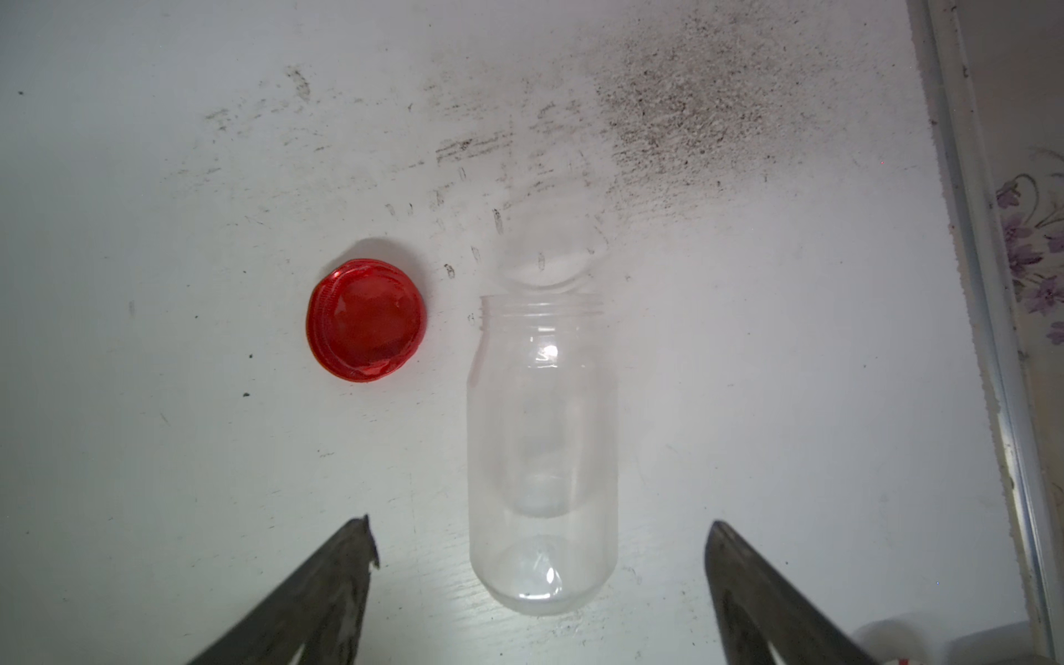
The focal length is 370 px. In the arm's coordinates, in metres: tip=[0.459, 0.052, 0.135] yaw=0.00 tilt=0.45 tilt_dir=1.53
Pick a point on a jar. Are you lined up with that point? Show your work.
Jar: at (541, 405)
Where the gripper would land: (534, 417)
Error right in the image ≈ 0.004 m
Error up in the image ≈ 0.007 m
Image right, in the arm's axes = (cos(yaw), sin(yaw)) = (cos(0.00), sin(0.00)) = (1.000, 0.000)
Image up, in the arm's axes = (-sin(yaw), cos(yaw)) = (0.000, 1.000)
Move = error right * image right + error up * image up = 0.004 * (1.000, 0.000) + 0.007 * (0.000, 1.000) = (0.004, 0.007) m
Goal = tip + move = (0.459, 0.052) + (0.004, 0.007) = (0.463, 0.059) m
Length of the move = sqrt(0.004^2 + 0.007^2) = 0.008 m
Lined up (within 0.02 m)? 0.008 < 0.02, so yes
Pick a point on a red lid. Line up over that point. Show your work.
Red lid: at (367, 317)
Where the gripper would land: (534, 417)
Error right in the image ≈ -0.098 m
Error up in the image ≈ 0.056 m
Image right, in the arm's axes = (cos(yaw), sin(yaw)) = (cos(0.00), sin(0.00)) = (1.000, 0.000)
Image up, in the arm's axes = (-sin(yaw), cos(yaw)) = (0.000, 1.000)
Move = error right * image right + error up * image up = -0.098 * (1.000, 0.000) + 0.056 * (0.000, 1.000) = (-0.098, 0.056) m
Goal = tip + move = (0.459, 0.052) + (-0.098, 0.056) = (0.361, 0.108) m
Length of the move = sqrt((-0.098)^2 + 0.056^2) = 0.113 m
Lined up before the move (within 0.02 m)? 0.113 >= 0.02, so no
